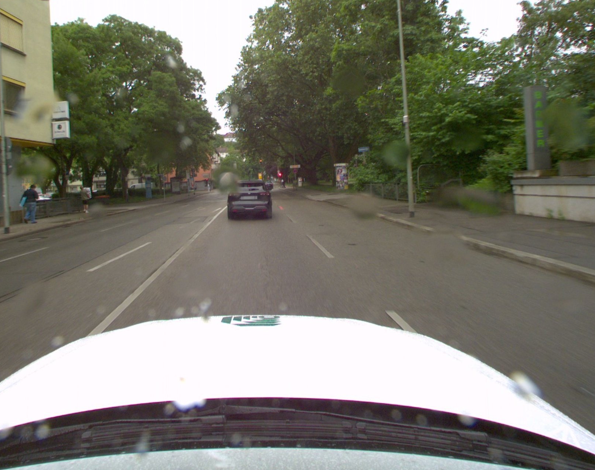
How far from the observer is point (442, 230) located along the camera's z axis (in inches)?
397

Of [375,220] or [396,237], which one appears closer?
[396,237]

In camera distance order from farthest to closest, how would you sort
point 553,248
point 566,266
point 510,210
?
1. point 510,210
2. point 553,248
3. point 566,266

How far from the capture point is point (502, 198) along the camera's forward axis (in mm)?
12767

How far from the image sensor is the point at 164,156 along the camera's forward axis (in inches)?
2233

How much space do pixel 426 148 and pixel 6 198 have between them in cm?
1778

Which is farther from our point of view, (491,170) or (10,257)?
(491,170)

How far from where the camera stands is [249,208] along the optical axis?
44.6ft

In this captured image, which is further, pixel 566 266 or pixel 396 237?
pixel 396 237

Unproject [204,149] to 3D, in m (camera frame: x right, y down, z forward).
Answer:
(-15.30, -13.56, 55.14)

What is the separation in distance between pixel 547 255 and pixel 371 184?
17598 mm

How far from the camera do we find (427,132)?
16146 mm

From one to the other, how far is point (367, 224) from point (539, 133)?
5.60 meters

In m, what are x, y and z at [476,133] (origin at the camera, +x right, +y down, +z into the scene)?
(7.43, -4.34, 15.99)

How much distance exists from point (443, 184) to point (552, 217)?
5.72 metres

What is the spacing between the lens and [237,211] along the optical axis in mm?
13427

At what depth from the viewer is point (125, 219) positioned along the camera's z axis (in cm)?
1646

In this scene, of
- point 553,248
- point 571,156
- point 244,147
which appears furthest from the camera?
point 244,147

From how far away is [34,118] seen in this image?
1465 cm

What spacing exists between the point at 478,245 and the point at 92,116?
71.8ft

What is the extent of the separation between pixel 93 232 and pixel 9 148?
482cm

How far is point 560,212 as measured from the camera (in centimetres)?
1092

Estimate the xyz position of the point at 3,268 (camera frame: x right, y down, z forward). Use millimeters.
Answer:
(-6010, 713, 6710)
